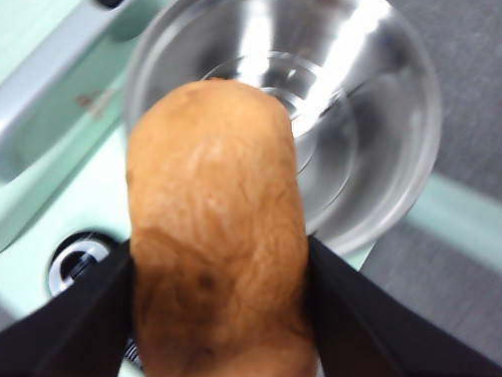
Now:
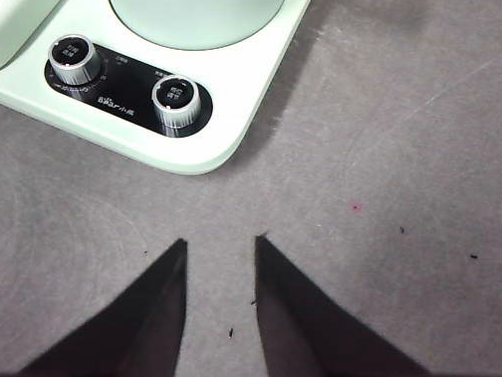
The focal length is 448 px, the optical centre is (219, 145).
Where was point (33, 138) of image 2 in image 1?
hidden
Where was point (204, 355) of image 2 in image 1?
out of view
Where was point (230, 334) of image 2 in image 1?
out of view
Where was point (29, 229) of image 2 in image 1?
out of view
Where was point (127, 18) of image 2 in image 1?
hidden
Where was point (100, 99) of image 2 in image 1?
hidden
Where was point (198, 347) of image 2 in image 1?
out of view
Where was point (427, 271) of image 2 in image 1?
out of view
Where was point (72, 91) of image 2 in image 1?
hidden
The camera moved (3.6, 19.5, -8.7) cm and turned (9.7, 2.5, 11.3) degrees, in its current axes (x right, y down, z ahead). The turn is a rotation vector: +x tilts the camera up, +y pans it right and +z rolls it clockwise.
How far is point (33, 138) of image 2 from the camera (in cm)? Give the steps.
Match in image 1: hidden, so can't triangulate
Depth by eye ≈ 38.0 cm
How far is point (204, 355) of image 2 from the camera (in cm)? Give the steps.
Match in image 1: out of view, so can't triangulate
Depth by eye ≈ 30.2 cm
